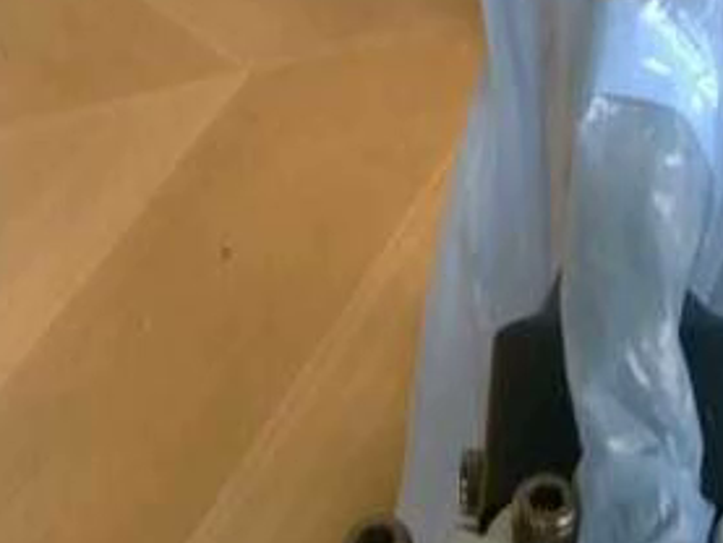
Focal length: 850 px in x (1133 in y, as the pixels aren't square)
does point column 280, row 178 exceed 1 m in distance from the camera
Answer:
Nope.
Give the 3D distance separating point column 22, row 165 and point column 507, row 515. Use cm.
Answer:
Straight line: 55.0 cm.
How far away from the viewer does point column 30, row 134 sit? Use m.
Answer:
The camera is 0.605 m from point column 30, row 134.
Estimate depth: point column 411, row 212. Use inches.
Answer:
Maybe 20.3 in.
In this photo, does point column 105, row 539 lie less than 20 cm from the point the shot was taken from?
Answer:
Nope.
